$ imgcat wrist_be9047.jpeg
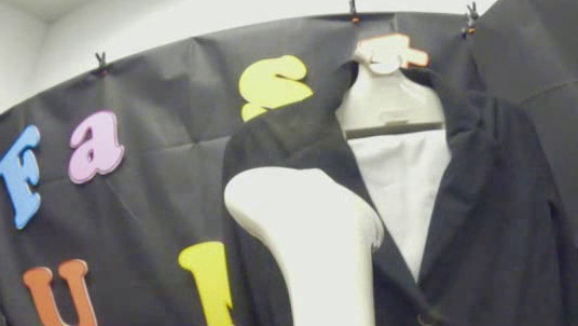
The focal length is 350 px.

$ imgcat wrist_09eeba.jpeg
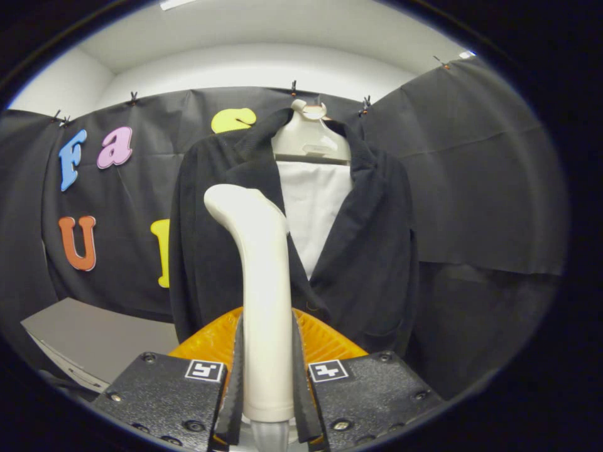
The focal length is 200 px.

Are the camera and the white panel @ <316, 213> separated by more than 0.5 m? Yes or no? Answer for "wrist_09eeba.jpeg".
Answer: No
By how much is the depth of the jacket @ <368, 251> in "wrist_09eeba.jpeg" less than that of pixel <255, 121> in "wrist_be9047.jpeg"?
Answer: 0.141 m
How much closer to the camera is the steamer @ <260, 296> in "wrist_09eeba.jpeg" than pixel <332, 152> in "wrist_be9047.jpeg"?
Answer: 0.259 m
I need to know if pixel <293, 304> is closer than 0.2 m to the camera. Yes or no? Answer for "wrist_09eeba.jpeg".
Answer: No
